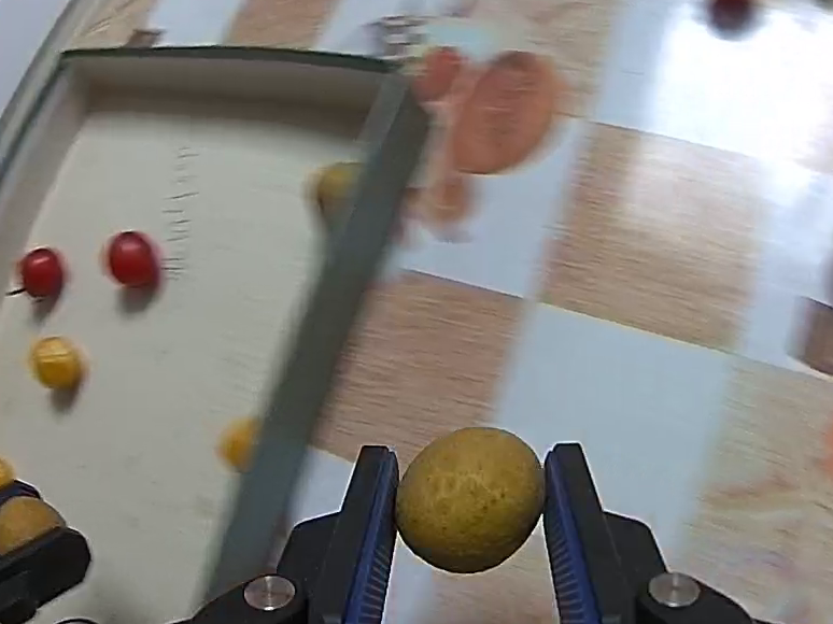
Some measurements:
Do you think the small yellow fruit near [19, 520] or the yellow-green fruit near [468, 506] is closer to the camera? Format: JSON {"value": "yellow-green fruit"}
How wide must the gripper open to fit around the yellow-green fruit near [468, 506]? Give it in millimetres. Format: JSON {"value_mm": 24}
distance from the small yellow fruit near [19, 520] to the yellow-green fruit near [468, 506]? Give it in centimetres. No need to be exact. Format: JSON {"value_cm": 14}
